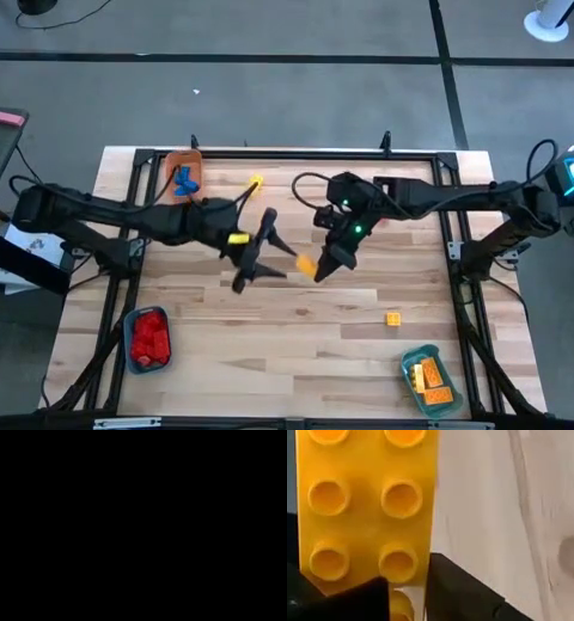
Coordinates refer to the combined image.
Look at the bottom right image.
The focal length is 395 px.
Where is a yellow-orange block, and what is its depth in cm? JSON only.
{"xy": [366, 465], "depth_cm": 8.8}
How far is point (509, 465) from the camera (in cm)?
34.5
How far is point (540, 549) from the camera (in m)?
0.312
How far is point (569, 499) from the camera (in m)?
0.301
